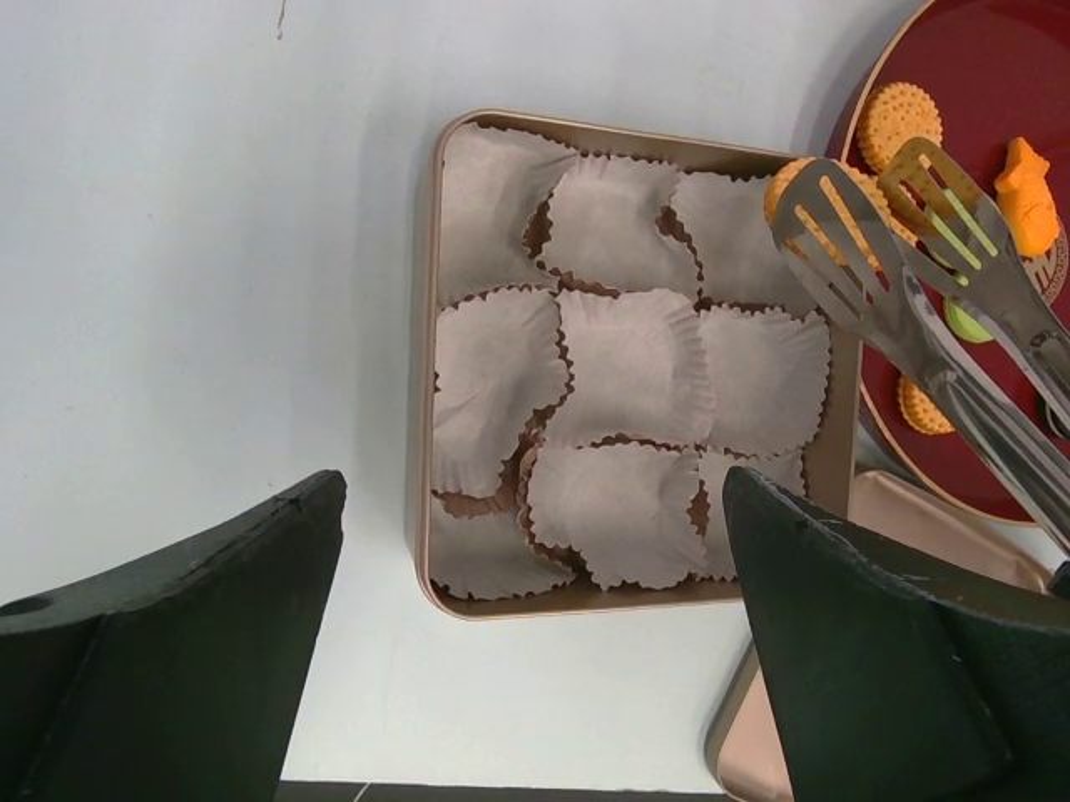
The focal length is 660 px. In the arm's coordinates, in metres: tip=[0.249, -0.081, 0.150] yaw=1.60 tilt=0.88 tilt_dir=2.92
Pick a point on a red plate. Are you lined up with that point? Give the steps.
Red plate: pixel (990, 59)
Going straight down, the gripper lands at: (448, 438)
Error right in the picture ≈ 0.295 m
Error up in the picture ≈ 0.196 m
Picture right, in the arm's axes = (cos(yaw), sin(yaw)) = (cos(1.60), sin(1.60)) = (-0.029, 1.000)
Picture up, in the arm's axes = (-sin(yaw), cos(yaw)) = (-1.000, -0.029)
Move = error right × picture right + error up × picture up = 0.295 × (-0.029, 1.000) + 0.196 × (-1.000, -0.029) = (-0.205, 0.289) m
Goal = tip + move = (0.249, -0.081) + (-0.205, 0.289) = (0.044, 0.208) m
Distance to move = √((-0.205)² + 0.289²) = 0.354 m
Lined up (within 0.02 m)? 0.354 ≥ 0.02, so no
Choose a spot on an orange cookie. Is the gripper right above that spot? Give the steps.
Orange cookie: pixel (920, 416)
Going straight down, the gripper lands at: (448, 438)
Error right in the picture ≈ 0.247 m
Error up in the picture ≈ 0.004 m
Picture right, in the arm's axes = (cos(yaw), sin(yaw)) = (cos(1.60), sin(1.60)) = (-0.029, 1.000)
Picture up, in the arm's axes = (-sin(yaw), cos(yaw)) = (-1.000, -0.029)
Move = error right × picture right + error up × picture up = 0.247 × (-0.029, 1.000) + 0.004 × (-1.000, -0.029) = (-0.011, 0.247) m
Goal = tip + move = (0.249, -0.081) + (-0.011, 0.247) = (0.238, 0.166) m
Distance to move = √((-0.011)² + 0.247²) = 0.247 m
Lined up (within 0.02 m)? 0.247 ≥ 0.02, so no
